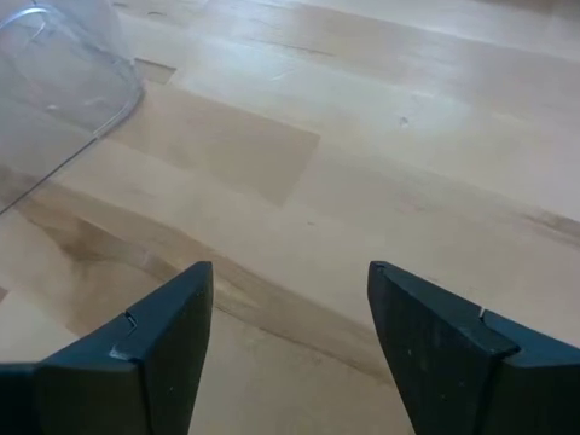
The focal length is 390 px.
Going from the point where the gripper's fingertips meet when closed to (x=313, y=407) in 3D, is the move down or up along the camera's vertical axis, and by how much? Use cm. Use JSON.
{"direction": "down", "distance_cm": 5.0}

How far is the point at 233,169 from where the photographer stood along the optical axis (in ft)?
0.621

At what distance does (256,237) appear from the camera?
0.565 feet

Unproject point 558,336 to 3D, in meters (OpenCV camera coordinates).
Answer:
(0.095, 0.042, 0.146)

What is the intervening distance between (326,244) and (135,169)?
10.3 cm

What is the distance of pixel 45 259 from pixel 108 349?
0.472ft

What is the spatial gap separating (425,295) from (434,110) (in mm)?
136

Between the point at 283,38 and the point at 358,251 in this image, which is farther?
the point at 283,38

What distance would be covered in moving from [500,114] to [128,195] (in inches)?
7.16

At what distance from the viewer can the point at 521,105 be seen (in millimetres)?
192

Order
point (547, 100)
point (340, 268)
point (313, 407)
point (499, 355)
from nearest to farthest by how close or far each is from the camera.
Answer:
point (499, 355) → point (313, 407) → point (340, 268) → point (547, 100)

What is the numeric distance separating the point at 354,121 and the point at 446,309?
0.136m

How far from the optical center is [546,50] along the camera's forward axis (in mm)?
205

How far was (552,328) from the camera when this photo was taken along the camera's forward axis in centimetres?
14.7

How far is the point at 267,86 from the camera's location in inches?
8.33

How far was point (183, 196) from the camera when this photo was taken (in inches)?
7.28

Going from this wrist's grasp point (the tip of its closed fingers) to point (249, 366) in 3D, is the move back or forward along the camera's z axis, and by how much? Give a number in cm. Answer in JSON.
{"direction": "forward", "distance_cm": 3.9}

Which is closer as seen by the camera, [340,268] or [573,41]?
[340,268]

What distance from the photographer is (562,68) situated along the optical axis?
0.199m

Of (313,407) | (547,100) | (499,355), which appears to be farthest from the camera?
(547,100)

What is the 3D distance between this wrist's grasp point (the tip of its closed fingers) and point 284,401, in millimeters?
59

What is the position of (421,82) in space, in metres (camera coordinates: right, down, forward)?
(0.066, -0.068, 0.203)

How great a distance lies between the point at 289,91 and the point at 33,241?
0.487ft

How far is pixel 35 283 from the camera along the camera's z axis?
0.170 metres

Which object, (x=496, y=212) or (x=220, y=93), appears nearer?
(x=496, y=212)

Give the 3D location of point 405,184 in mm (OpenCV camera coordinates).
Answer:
(51, -15, 178)

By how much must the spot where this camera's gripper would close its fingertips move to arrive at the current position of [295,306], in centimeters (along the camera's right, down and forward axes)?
(-0.1, 1.7, 4.8)
